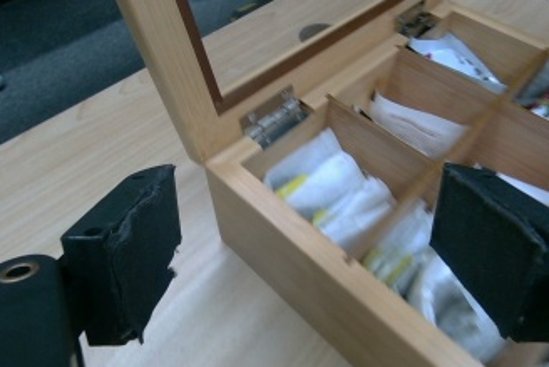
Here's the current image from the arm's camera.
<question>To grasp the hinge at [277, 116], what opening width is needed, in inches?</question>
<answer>0.7 in</answer>
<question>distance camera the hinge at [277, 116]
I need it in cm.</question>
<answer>19.3 cm</answer>
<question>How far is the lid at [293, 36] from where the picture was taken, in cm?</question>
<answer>36.8 cm</answer>
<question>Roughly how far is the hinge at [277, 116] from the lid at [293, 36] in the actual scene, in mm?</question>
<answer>213 mm</answer>
